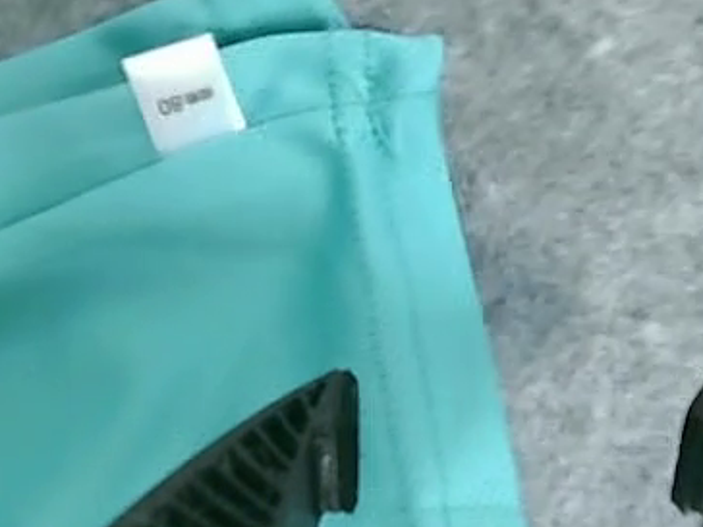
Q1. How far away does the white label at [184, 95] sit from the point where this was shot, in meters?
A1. 0.16 m.

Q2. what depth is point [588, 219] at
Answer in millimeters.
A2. 156 mm.

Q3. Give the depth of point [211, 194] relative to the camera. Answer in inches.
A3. 6 in.

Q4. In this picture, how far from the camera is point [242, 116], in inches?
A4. 6 in.

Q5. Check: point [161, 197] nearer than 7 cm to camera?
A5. No.

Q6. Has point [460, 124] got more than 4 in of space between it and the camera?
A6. Yes.

